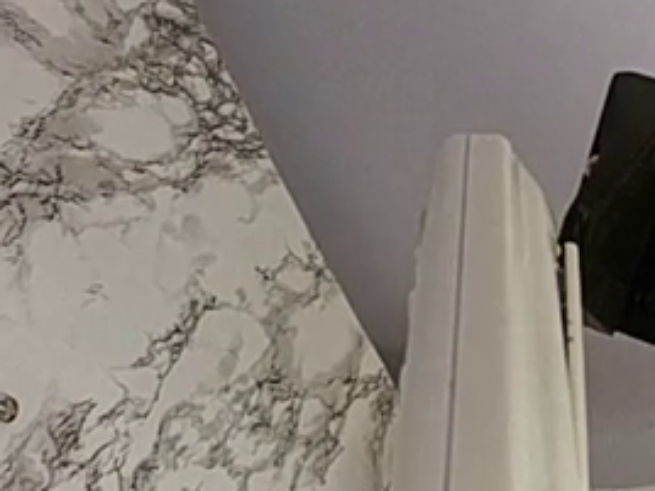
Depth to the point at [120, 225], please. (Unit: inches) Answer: 20.2
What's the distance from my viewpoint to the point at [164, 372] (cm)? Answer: 50.0
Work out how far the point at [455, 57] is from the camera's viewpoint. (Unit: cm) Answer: 65.1
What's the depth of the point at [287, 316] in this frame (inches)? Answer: 24.8
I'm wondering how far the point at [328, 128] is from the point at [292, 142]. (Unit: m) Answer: 0.039
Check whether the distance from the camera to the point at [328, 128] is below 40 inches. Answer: yep
